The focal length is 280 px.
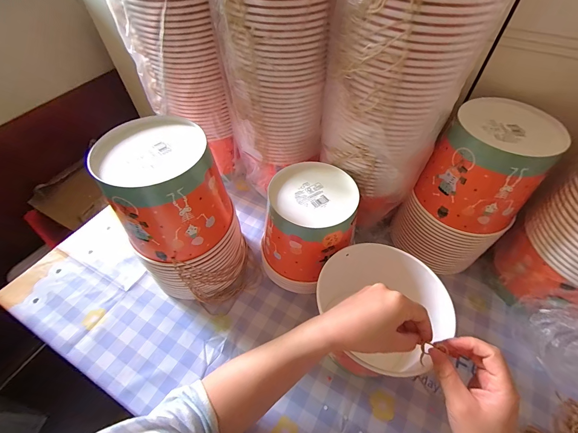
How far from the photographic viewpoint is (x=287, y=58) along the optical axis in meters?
0.365

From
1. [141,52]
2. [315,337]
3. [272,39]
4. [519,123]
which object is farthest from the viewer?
[141,52]

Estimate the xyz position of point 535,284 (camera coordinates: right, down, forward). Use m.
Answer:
(0.367, 0.102, 0.419)

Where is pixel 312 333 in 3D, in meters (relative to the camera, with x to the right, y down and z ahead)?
(0.024, 0.117, 0.282)

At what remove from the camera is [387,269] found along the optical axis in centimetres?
39.1

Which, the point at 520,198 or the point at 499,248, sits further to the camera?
the point at 499,248

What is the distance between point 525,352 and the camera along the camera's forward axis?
42.4 cm

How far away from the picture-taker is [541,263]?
40.2cm

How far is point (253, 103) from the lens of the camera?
0.416 meters

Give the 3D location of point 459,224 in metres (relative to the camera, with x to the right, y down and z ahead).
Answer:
(0.254, 0.012, 0.420)

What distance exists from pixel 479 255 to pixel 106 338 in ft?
2.087

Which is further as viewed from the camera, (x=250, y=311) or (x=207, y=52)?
(x=250, y=311)

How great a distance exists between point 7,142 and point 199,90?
0.640 m

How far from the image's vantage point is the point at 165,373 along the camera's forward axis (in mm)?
414

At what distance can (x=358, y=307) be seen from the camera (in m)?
0.283

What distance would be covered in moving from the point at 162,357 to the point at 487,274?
1.838 ft

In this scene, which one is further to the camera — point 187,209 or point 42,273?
point 42,273

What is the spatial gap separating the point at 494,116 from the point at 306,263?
1.110 ft

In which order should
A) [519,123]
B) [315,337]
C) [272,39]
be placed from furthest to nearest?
[519,123] → [272,39] → [315,337]

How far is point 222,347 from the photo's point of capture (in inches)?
17.22

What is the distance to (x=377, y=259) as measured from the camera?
0.395 meters

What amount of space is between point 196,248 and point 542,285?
49.8 centimetres

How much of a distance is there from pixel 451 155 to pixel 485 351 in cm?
24.4
